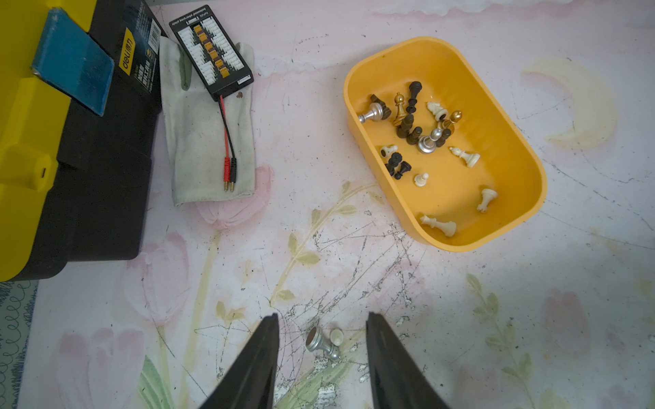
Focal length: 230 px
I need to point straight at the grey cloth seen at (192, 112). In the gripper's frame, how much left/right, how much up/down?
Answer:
It's 19 cm left and 4 cm up in the gripper's frame.
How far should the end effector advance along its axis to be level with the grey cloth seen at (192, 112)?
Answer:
Still 28 cm.
